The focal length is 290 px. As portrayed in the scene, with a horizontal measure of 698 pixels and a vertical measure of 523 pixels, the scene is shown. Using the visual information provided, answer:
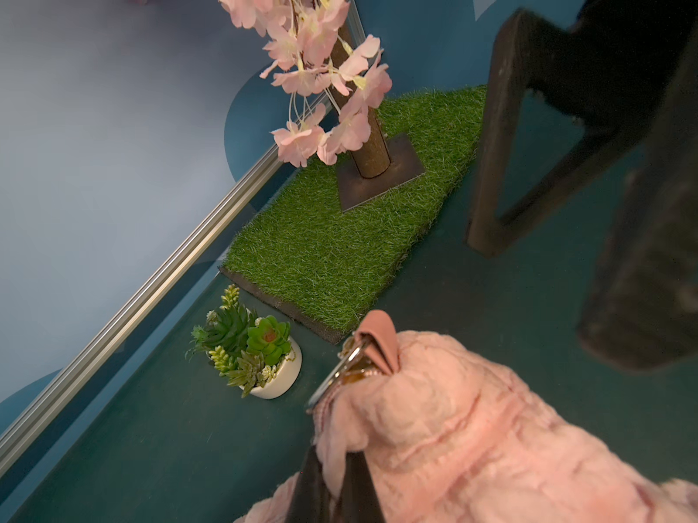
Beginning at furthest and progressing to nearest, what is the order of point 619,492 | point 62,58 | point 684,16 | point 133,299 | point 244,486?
point 133,299 > point 62,58 > point 244,486 > point 684,16 > point 619,492

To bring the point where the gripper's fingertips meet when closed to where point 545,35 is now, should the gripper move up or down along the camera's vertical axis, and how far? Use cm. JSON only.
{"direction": "up", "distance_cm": 12.3}

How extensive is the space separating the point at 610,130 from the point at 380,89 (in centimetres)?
15.3

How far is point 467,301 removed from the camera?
1.007 ft

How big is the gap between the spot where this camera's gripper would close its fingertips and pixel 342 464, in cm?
2.4

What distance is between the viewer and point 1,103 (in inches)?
13.54

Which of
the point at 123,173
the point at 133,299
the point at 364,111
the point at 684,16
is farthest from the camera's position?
the point at 133,299

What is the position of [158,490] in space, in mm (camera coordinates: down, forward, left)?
(252, 322, 225)

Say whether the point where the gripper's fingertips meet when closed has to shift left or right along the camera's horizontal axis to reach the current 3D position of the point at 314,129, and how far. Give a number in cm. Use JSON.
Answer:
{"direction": "left", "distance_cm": 2.6}

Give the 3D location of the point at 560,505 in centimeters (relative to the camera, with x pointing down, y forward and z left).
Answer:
(5.3, 6.6, -4.9)

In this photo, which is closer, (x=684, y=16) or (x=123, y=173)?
(x=684, y=16)

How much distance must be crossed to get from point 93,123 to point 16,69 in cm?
7.7

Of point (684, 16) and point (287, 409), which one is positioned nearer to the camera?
point (684, 16)

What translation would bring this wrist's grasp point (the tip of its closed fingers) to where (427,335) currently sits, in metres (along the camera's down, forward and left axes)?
(-0.033, 0.005, -0.029)

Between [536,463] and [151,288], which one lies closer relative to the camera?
[536,463]

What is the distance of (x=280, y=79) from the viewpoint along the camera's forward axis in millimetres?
212

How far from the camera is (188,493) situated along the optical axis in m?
0.30

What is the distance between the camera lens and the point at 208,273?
0.55 metres

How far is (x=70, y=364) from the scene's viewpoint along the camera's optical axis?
0.45m

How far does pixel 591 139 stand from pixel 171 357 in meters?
0.54

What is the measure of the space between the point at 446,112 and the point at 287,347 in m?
0.45

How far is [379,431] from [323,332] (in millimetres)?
288

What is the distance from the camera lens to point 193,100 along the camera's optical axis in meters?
0.49

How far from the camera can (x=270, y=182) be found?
60.0 cm

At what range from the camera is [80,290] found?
0.44 m

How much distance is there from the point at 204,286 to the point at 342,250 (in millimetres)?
288

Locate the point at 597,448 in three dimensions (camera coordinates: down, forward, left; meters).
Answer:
(0.047, 0.078, -0.067)
